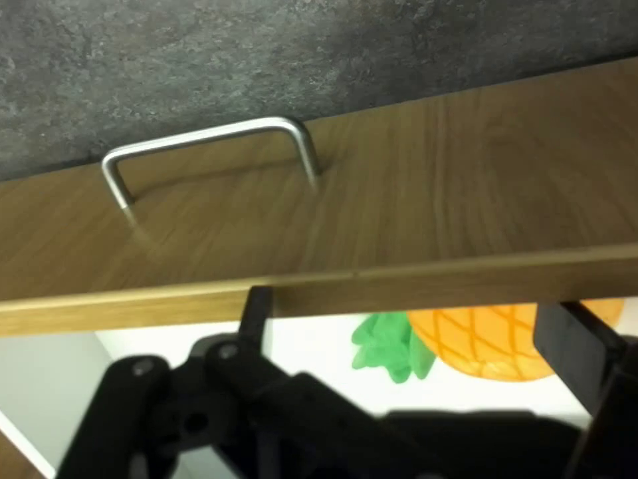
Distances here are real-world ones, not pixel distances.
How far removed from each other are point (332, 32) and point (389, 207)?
81.0 centimetres

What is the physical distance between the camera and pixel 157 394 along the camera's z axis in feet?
0.33

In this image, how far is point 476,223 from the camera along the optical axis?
0.506 ft

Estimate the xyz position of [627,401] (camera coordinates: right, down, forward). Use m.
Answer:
(0.057, 0.030, 0.092)

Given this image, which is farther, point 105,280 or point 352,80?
point 352,80

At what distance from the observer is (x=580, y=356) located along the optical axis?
13.4 cm

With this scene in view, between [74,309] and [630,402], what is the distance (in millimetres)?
169

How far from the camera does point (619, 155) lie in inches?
6.54

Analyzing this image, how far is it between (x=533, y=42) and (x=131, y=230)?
85.5 cm

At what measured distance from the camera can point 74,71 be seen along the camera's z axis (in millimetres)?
1024

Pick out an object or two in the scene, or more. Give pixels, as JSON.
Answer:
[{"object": "metal handle", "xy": [199, 137]}]

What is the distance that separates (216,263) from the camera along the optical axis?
6.67 inches

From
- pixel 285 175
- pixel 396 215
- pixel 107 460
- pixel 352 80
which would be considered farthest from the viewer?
pixel 352 80

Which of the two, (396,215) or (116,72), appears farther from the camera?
(116,72)

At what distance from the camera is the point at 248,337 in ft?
0.41

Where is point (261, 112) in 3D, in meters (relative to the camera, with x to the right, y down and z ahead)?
(-0.120, -0.265, 1.012)

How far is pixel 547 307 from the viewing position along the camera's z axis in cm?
15.2

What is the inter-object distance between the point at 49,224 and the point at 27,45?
1.00 m
